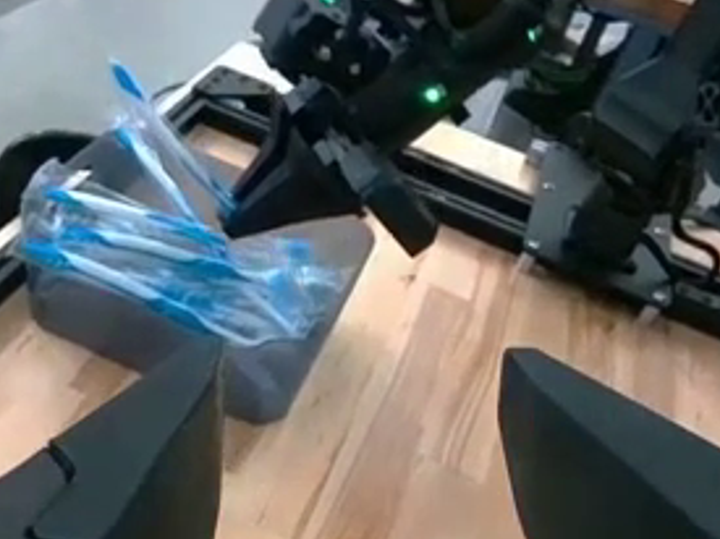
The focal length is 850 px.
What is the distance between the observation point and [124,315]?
49.6 centimetres

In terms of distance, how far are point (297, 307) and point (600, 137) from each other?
0.304 m

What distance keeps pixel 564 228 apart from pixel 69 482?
714 millimetres

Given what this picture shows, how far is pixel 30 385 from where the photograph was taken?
0.484 meters

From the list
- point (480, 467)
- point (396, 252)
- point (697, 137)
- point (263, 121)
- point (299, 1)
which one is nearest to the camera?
point (299, 1)

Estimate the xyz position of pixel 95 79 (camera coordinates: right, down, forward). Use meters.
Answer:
(-0.807, -0.578, 2.513)

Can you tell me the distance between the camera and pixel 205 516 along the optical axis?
92mm

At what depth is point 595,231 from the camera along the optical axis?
727 mm

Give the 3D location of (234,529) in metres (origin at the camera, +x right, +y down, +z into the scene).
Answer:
(-0.068, 0.140, 0.455)

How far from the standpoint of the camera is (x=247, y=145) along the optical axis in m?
0.756

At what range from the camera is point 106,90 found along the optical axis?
247.7 cm

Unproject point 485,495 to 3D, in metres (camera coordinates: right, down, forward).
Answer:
(0.075, 0.138, 0.529)

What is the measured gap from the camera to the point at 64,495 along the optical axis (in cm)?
6.6

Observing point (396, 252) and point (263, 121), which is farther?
point (263, 121)

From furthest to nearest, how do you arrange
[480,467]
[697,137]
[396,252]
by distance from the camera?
[396,252], [697,137], [480,467]

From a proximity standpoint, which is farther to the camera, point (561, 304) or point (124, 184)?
point (561, 304)

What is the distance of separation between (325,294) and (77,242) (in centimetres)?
15.6

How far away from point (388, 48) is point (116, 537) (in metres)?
0.395

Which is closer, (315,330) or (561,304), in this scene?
(315,330)

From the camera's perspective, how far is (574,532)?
0.288 ft

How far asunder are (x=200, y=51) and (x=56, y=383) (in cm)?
252.4

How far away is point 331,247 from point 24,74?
2.152 metres

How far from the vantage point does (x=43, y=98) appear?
2348mm
